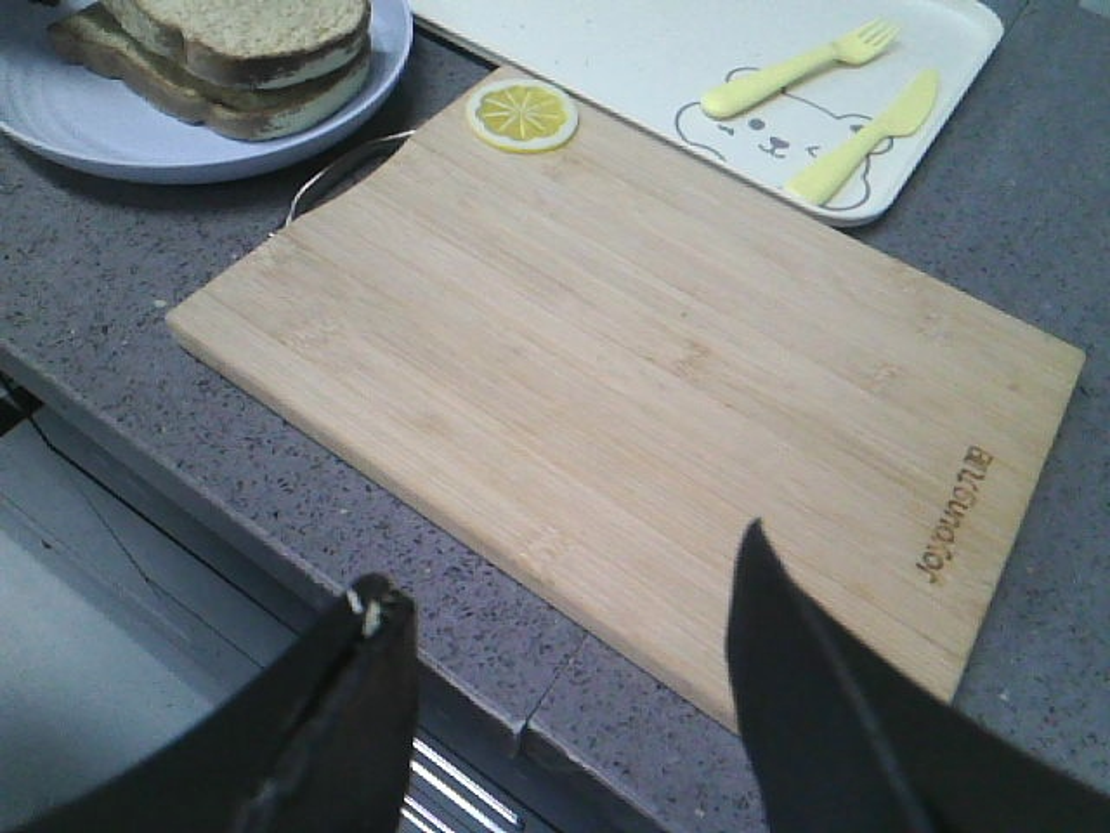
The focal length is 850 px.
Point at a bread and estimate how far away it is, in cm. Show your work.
Location: (255, 44)
Edge pixels: (141, 44), (365, 44)
Span in the image = 365 - 141 = 224 px
Physical span ≈ 10.6 cm
Depth = focal length · physical span / span in the image = 850 · 10.6 / 224 = 40.2 cm
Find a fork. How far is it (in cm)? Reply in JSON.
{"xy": [864, 42], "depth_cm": 53.6}
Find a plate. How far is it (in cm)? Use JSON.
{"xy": [75, 117], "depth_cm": 43.9}
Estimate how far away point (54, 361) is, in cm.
35.5
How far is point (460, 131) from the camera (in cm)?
44.0
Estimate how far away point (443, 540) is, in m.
0.324
